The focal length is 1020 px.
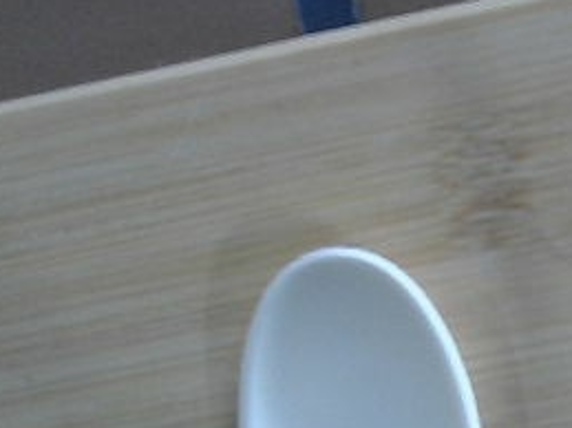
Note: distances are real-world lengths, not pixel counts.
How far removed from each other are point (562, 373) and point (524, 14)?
0.052 metres

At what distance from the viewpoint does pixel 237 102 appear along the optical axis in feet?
0.489

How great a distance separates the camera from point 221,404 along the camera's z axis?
0.496 feet

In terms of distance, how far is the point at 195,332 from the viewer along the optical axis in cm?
15.1

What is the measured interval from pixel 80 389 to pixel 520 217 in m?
0.069

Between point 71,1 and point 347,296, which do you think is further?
point 71,1

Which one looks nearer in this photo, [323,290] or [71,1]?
[323,290]

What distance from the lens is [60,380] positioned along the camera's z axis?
15.4 cm

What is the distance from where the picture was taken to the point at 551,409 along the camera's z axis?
14.5 centimetres

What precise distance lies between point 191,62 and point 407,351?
0.052 metres

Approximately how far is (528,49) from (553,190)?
20mm

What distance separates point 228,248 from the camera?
15.0cm

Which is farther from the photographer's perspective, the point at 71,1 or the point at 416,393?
the point at 71,1

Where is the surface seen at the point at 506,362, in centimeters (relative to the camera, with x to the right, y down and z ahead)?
(3.2, 2.2, 14.5)

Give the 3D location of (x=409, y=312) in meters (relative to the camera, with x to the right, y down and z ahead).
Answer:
(0.017, 0.014, 0.142)

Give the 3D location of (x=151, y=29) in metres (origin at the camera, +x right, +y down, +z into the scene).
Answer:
(-0.021, -0.029, 0.165)

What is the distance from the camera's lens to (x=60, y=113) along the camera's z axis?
0.153 m

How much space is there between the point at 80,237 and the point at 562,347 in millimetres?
72

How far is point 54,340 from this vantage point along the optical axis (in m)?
0.154

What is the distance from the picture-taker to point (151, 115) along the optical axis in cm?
15.1

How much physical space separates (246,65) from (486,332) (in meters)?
0.051
